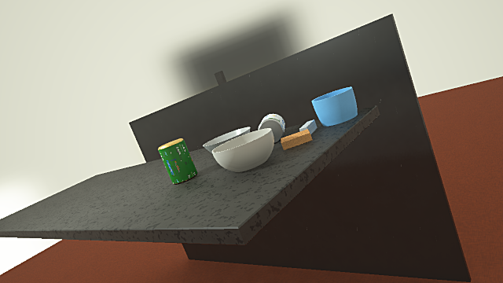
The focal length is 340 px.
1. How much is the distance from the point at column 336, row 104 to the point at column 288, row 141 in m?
0.173
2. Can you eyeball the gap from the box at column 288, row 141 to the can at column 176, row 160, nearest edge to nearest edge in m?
0.251
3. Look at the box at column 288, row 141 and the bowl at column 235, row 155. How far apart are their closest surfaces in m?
0.022
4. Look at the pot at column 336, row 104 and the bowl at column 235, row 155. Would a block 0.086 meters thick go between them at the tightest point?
yes
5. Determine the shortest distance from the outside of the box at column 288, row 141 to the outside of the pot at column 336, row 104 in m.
0.070
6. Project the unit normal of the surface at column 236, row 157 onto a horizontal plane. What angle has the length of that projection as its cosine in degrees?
13
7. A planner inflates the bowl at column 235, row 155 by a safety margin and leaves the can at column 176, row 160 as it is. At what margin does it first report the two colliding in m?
0.112
